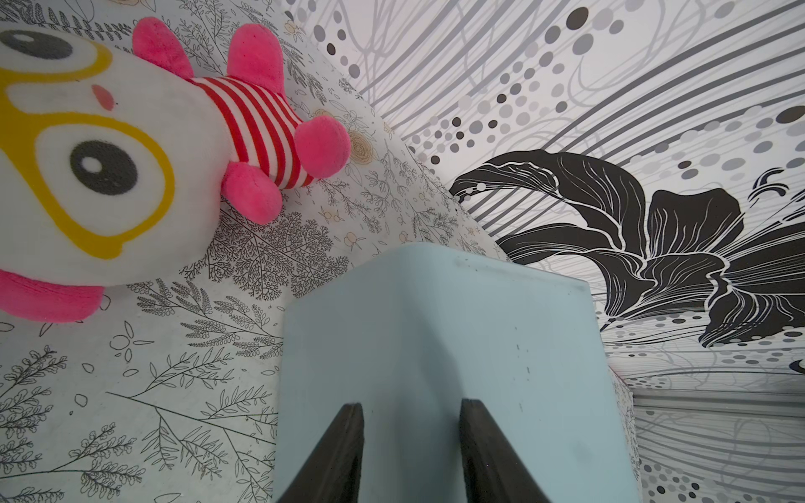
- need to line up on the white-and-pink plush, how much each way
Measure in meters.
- 0.137 m left, 0.070 m up
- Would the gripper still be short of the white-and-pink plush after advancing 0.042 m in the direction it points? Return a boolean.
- true
